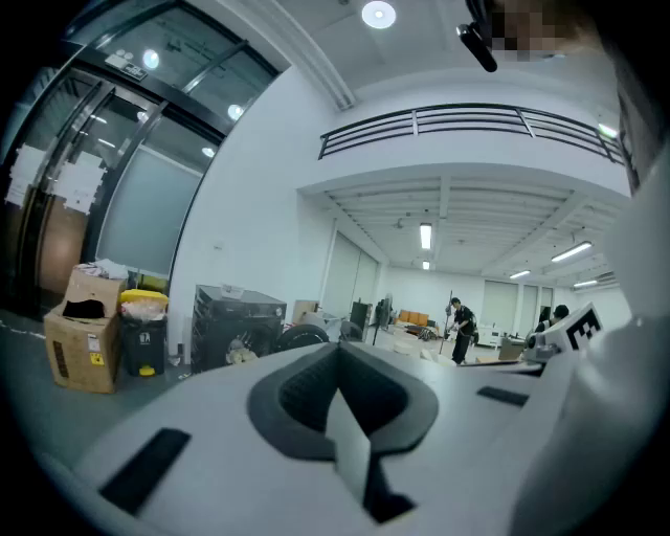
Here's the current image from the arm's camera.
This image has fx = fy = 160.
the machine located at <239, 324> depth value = 86.5 cm.
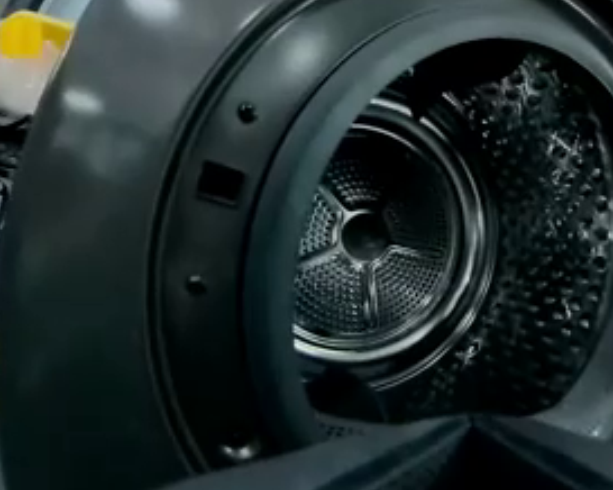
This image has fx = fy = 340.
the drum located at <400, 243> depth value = 65.4 cm.
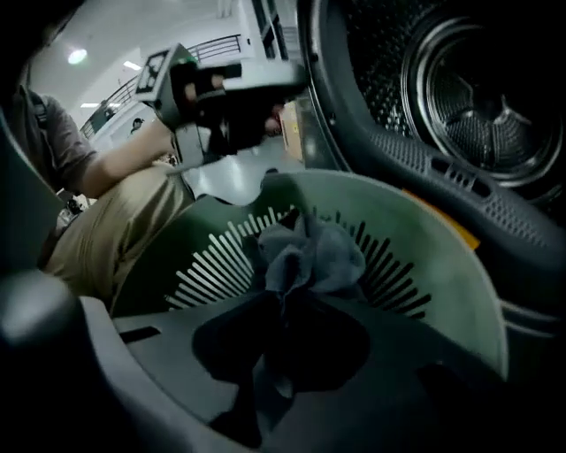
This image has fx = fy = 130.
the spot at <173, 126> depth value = 9.5 cm.
